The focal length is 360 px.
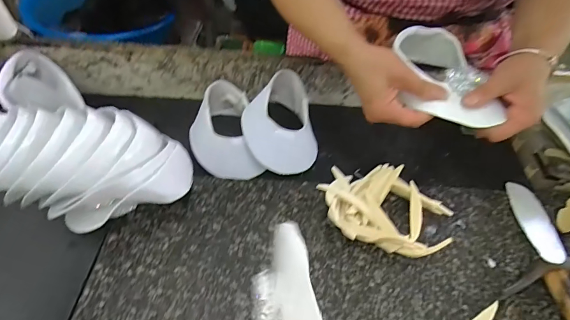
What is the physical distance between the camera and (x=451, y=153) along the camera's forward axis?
577mm

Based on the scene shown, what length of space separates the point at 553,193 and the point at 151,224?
0.540 meters

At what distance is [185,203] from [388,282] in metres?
0.267

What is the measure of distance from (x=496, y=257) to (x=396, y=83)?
0.797 feet

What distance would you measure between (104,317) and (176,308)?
71 mm

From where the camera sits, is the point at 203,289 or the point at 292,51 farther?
the point at 292,51

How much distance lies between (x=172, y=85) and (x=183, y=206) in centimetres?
25.7

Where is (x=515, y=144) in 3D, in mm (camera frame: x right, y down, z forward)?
(376, -25, 580)

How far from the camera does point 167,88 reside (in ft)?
2.058

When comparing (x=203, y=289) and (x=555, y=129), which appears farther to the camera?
(x=555, y=129)

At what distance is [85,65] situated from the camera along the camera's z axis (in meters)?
0.583

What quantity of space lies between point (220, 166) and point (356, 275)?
0.795ft

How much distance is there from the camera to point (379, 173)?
461mm

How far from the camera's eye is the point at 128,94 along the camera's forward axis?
2.047 ft

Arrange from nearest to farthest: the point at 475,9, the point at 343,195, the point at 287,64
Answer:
the point at 343,195
the point at 475,9
the point at 287,64

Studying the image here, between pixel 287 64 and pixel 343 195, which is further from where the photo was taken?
pixel 287 64

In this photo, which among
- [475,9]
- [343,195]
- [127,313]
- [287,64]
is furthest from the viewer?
[287,64]

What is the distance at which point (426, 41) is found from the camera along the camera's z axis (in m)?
0.465

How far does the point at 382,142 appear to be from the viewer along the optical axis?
22.95 inches

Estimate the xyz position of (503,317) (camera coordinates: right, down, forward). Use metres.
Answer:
(0.233, 0.169, 0.380)

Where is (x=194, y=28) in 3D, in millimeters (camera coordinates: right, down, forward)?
(-422, -611, 1652)

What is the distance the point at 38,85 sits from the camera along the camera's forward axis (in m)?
0.525

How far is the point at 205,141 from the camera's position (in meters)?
0.534
